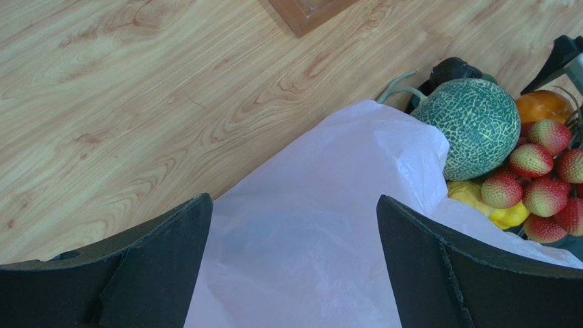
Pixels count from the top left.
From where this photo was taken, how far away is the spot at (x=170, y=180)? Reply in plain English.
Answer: 34.9 centimeters or so.
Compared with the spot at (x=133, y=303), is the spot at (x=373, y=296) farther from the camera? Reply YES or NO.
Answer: YES.
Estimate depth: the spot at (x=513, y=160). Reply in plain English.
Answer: 32.0 centimeters or so.
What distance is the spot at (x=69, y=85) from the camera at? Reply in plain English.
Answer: 34.2 centimeters or so.
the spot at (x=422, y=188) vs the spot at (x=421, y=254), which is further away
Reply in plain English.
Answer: The spot at (x=422, y=188) is further away.
